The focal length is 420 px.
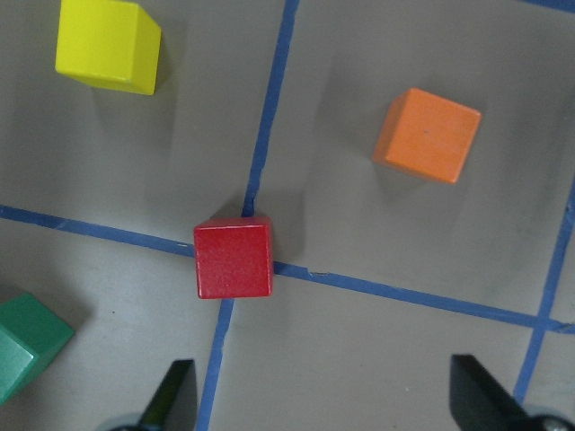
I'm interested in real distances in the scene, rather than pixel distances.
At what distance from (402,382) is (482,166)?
18.0 centimetres

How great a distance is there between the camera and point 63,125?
31.2 cm

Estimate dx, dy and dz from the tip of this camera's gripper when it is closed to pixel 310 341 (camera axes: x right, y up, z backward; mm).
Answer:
(5, -42, -169)

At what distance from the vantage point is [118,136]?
312 millimetres

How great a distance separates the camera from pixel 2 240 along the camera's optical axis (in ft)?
1.052

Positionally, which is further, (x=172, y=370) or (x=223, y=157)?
(x=223, y=157)

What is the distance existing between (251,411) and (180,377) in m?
0.232

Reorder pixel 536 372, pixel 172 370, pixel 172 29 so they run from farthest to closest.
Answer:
pixel 536 372, pixel 172 29, pixel 172 370

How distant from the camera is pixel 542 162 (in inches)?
12.39

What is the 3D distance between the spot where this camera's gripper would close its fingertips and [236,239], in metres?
0.128

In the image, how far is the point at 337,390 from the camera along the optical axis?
0.333 m

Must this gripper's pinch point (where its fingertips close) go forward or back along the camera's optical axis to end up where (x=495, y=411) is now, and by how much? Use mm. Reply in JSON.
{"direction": "back", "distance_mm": 48}

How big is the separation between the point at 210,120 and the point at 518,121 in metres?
0.230

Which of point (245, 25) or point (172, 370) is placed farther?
point (245, 25)

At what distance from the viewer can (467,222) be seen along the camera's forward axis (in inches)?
12.57

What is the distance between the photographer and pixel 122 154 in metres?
0.314

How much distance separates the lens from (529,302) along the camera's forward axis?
32.6cm

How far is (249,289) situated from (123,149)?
0.144m

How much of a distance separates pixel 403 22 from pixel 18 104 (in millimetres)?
291

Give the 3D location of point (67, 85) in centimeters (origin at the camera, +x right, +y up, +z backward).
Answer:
(-16.4, 9.6, -30.9)

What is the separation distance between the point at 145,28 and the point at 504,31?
0.831 ft

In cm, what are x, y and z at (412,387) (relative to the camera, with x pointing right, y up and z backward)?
(9.8, -13.7, -33.3)

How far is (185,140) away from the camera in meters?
0.313

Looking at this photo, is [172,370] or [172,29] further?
[172,29]

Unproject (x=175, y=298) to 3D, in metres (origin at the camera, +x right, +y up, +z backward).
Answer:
(-0.089, -0.065, -0.326)

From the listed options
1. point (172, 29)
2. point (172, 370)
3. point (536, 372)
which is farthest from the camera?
point (536, 372)

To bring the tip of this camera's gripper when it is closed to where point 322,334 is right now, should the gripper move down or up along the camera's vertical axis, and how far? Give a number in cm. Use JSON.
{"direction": "down", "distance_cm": 3.6}
